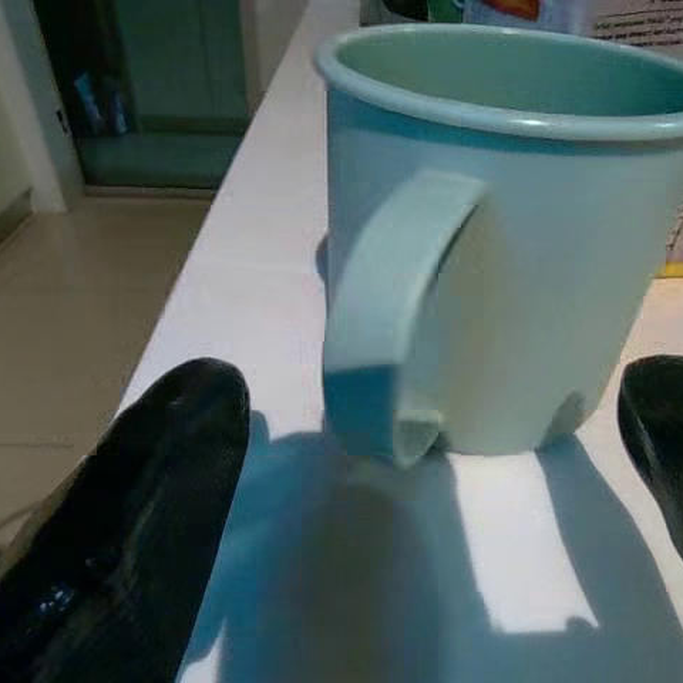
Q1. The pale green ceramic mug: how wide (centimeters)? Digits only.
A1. 7.1

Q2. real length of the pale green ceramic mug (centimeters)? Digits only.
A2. 10.3

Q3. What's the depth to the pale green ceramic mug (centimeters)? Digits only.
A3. 9.7

